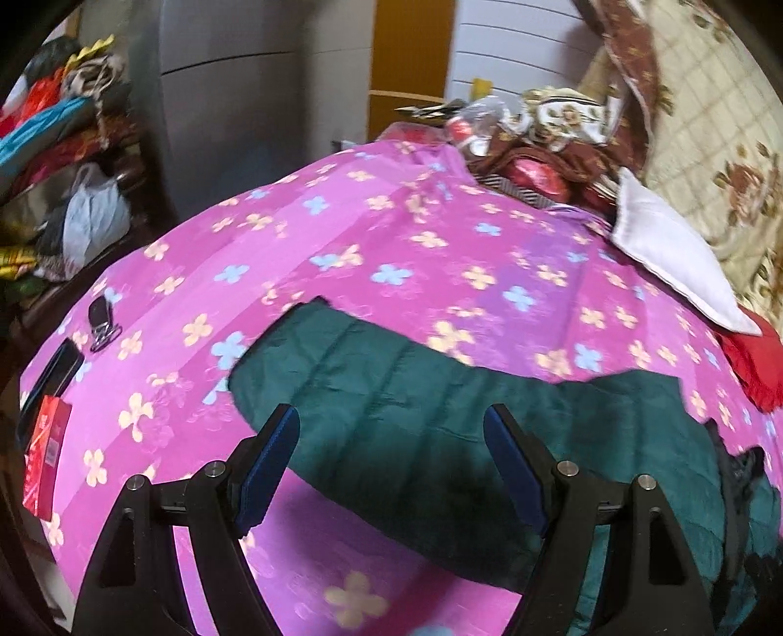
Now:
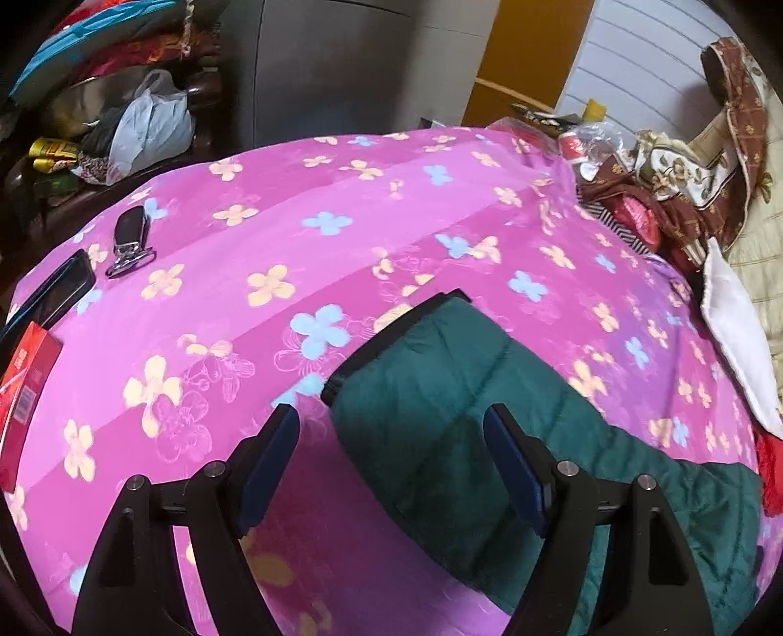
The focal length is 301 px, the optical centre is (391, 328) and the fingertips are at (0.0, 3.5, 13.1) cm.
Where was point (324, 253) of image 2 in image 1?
[230, 297]
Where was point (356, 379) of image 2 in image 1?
[240, 372]
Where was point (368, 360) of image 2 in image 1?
[247, 359]
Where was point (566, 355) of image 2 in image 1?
[427, 320]
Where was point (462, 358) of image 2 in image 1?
[309, 343]
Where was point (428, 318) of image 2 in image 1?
[285, 322]
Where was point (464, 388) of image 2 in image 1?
[310, 362]
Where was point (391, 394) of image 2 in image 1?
[261, 377]
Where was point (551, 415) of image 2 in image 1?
[388, 368]
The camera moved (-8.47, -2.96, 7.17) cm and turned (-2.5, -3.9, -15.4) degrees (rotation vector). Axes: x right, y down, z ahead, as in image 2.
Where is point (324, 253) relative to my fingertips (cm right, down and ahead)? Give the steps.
Same point in image 1: (230, 297)
Lens distortion: too large to triangulate
Depth by eye ≈ 22.3 cm
Right of the camera ≈ -5.2 cm
Down from the camera ≈ -5.8 cm
From the fingertips = (right, down, depth) - fingertips = (-5.2, -5.8, 22.3) - (0.0, 3.5, 13.1) = (-5.2, -9.3, 9.2) cm
Between the fingers? no
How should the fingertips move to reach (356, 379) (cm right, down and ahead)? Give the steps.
Same point in image 1: (240, 372)
Lens distortion: too large to triangulate
Depth by eye ≈ 13.8 cm
Right of the camera = (x - centre x) · depth / focal length = (356 - 391) · 13.8 / 301 = -1.6 cm
Down from the camera = (y - centre y) · depth / focal length = (379 - 328) · 13.8 / 301 = 2.3 cm
From the fingertips = (right, down, depth) - fingertips = (-1.6, 2.3, 13.8) - (0.0, 3.5, 13.1) = (-1.6, -1.2, 0.7) cm
Between the fingers? maybe
